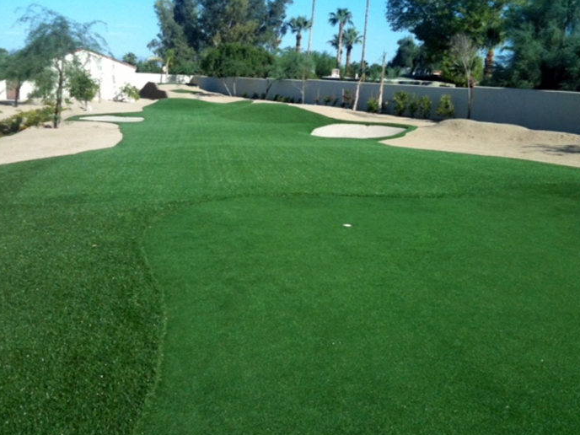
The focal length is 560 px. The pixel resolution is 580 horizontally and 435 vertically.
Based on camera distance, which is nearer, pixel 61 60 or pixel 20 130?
pixel 61 60

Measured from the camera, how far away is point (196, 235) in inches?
314

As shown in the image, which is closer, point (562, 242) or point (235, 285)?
point (235, 285)

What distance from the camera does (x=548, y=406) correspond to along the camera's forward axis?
4115mm

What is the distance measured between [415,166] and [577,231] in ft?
19.7

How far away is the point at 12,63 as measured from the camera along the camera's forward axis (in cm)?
2766

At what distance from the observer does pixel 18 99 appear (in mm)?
42227

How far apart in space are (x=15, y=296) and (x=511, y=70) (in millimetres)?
32795

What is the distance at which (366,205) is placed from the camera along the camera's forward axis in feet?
33.1

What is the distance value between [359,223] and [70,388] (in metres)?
5.54

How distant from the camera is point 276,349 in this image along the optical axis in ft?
15.8

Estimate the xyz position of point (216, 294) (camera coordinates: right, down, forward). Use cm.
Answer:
(-78, 81, 592)

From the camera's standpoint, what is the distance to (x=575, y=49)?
27.9 metres

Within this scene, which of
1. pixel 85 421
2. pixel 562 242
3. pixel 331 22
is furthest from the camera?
pixel 331 22

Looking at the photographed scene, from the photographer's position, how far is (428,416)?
13.0 ft

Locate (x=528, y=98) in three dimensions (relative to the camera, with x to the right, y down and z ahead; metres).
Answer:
(10.38, -5.20, 24.45)

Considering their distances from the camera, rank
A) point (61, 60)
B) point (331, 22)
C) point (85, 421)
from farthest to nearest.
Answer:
point (331, 22) > point (61, 60) > point (85, 421)

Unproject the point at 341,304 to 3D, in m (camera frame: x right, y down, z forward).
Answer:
(0.53, 0.89, 5.75)

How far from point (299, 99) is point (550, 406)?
139 feet

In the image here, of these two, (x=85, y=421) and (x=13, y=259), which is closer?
(x=85, y=421)

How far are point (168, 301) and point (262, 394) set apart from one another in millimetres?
1944

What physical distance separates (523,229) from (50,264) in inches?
270

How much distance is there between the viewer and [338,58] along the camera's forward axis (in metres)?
66.7
